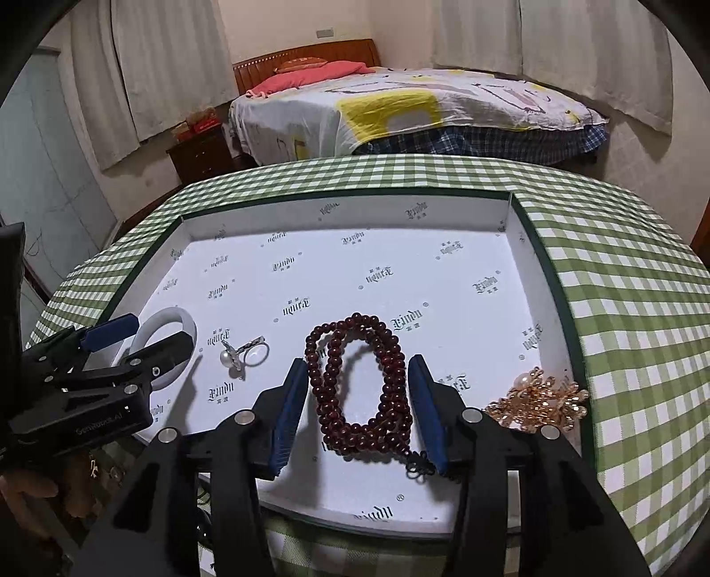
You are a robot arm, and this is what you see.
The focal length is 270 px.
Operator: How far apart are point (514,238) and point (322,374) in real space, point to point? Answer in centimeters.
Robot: 16cm.
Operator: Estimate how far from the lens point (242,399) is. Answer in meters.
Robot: 0.14m.
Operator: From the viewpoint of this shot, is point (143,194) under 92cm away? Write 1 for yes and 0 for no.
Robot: 0
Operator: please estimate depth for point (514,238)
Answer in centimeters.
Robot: 18cm.
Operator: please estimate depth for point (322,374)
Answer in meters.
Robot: 0.14m.
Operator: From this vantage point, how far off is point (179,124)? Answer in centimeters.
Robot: 150cm.
